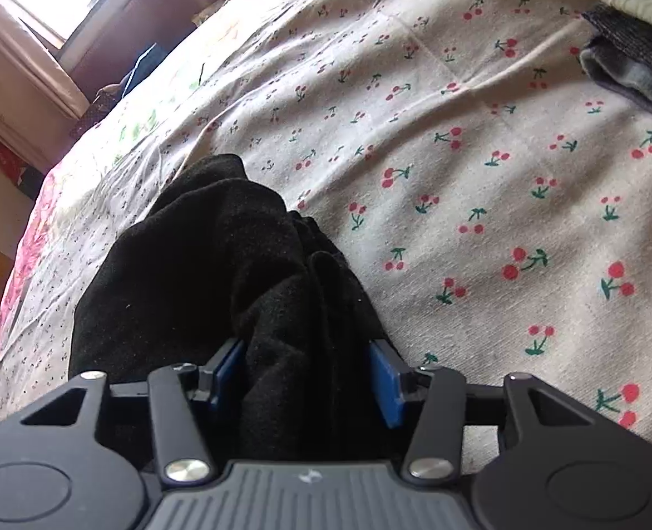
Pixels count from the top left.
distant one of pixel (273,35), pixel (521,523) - pixel (273,35)
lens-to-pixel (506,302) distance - 0.141 m
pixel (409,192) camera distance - 0.194 m
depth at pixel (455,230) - 0.168 m
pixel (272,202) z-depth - 0.168 m
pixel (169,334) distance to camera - 0.158 m
